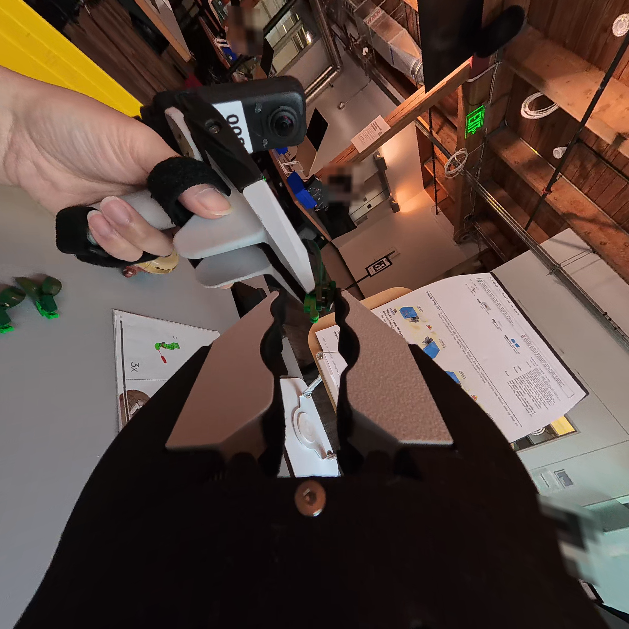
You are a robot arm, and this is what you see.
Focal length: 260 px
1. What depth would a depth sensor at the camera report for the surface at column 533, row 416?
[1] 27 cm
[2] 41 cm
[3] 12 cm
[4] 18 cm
2
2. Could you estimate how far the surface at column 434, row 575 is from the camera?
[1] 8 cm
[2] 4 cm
2
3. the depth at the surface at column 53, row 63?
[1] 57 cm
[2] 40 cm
2
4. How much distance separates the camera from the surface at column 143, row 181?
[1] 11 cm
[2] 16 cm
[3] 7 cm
2
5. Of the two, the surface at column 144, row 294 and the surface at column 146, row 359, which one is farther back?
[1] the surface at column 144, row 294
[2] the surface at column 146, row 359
1
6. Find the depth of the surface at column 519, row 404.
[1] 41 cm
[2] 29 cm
1
